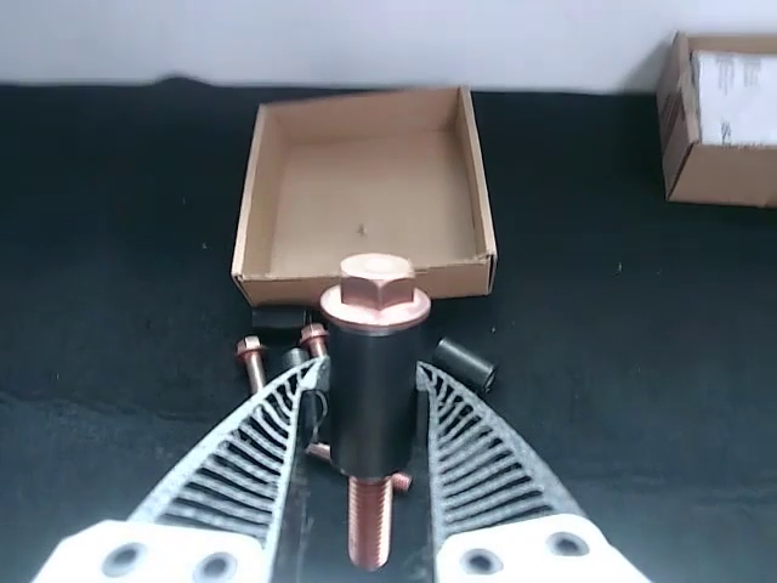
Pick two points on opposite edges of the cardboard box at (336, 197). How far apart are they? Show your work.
True size ≈ 16.0 cm
Edges: (242, 203), (485, 190)
Apparent size = √((485 - 242)² + (203 - 190)²) = 243 px
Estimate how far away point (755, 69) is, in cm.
36.3
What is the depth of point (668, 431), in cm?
29.4
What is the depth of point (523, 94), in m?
0.45
